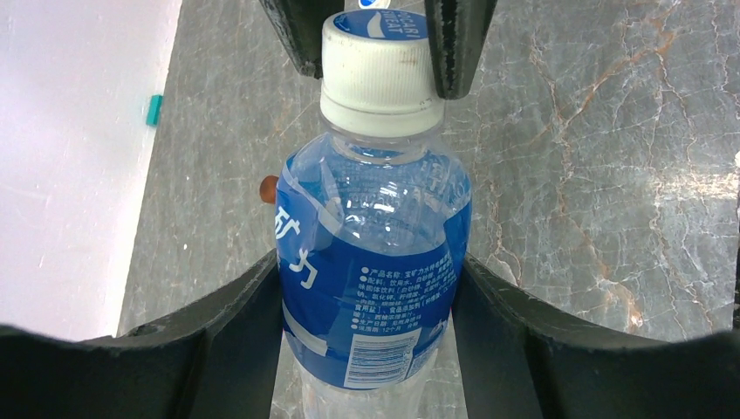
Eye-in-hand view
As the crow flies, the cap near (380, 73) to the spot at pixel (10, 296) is 67 cm.
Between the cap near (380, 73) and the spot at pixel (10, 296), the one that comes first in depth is the cap near (380, 73).
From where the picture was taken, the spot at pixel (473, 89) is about 31 cm away.
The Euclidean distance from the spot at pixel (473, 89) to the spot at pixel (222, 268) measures 35 cm.
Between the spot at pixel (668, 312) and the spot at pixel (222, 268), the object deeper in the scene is the spot at pixel (222, 268).
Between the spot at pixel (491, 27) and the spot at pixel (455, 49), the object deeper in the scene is the spot at pixel (491, 27).
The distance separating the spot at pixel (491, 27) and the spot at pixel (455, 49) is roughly 28 cm.
